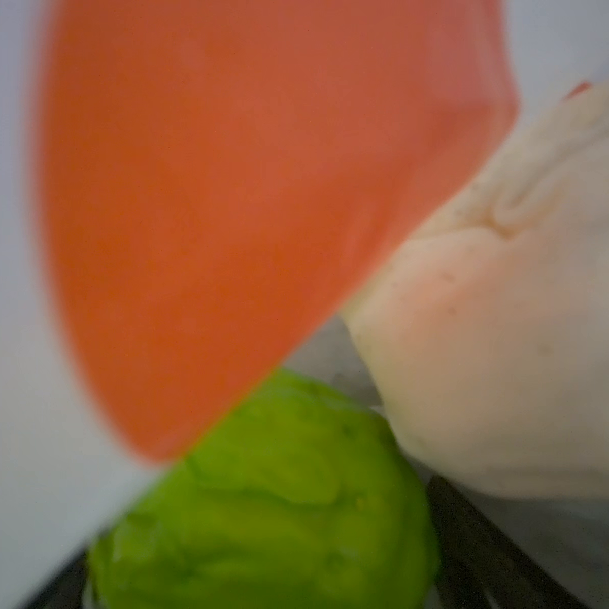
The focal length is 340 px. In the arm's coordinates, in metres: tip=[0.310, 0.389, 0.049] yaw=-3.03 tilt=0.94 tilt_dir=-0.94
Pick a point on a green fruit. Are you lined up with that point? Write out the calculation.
Green fruit: pixel (266, 475)
Where the gripper would land, going straight down: (267, 495)
Gap right in the picture ≈ 0.021 m
Gap up in the picture ≈ 0.010 m
Picture right, in the arm's axes = (cos(yaw), sin(yaw)) = (cos(-3.03), sin(-3.03)) = (-0.994, -0.111)
Picture up, in the arm's axes = (-sin(yaw), cos(yaw)) = (0.111, -0.994)
Move = gap right * picture right + gap up * picture up = 0.021 * (-0.994, -0.111) + 0.010 * (0.111, -0.994) = (-0.020, -0.012) m
Target = tip + move = (0.310, 0.389) + (-0.020, -0.012) = (0.290, 0.377) m
Distance to move = sqrt((-0.020)^2 + (-0.012)^2) = 0.023 m
Lined up (within 0.02 m)? 0.023 >= 0.02, so no
